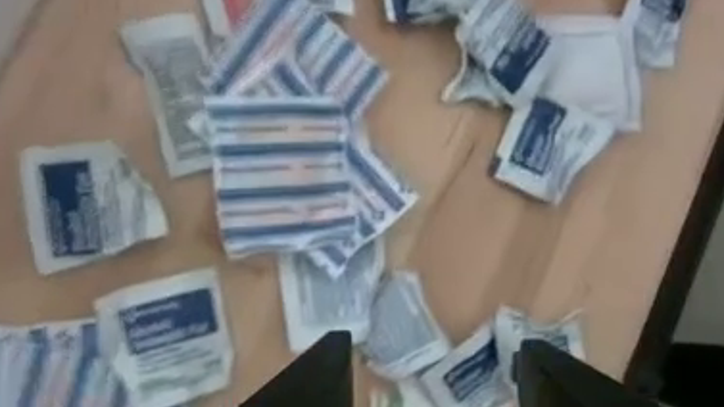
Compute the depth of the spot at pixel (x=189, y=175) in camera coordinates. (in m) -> 0.261 m
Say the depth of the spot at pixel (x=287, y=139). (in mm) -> 263 mm
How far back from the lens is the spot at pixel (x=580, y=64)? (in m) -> 0.312 m
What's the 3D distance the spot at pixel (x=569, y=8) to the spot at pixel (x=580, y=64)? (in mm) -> 31 mm
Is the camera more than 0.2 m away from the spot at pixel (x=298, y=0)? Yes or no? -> yes
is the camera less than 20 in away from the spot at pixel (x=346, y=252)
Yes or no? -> yes
